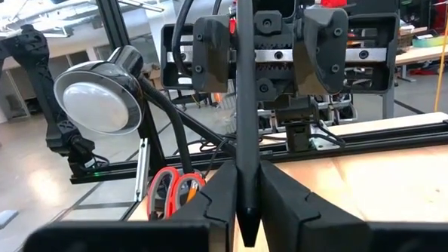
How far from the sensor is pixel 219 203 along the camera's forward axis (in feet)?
0.216

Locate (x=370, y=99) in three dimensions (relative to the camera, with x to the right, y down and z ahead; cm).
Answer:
(186.5, -34.1, 311.6)

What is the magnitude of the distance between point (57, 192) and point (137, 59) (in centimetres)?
279.4

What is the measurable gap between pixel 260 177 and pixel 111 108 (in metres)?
0.319

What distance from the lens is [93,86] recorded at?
0.334 metres

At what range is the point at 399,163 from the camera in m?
0.467

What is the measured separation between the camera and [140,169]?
563 mm

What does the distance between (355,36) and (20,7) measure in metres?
5.545

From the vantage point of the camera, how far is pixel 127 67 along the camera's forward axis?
0.390 metres

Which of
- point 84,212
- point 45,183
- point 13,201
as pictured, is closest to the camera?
point 84,212

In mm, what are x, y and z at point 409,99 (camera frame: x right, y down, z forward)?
(2128, -298, 2799)

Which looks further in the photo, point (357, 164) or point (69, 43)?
point (69, 43)

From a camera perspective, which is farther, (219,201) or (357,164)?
(357,164)

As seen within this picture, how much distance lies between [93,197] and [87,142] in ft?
6.247

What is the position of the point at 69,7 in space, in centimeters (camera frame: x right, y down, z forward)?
(-270.9, -207.1, 422.6)

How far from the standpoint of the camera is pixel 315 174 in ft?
1.611

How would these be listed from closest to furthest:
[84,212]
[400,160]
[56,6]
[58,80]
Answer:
1. [58,80]
2. [400,160]
3. [84,212]
4. [56,6]

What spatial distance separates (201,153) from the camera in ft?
2.123

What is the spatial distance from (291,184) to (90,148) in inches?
28.68

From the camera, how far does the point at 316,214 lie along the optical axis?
6.0cm

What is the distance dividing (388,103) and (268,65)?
249.5cm

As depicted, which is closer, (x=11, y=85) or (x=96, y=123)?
(x=96, y=123)

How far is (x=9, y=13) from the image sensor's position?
12.989 ft
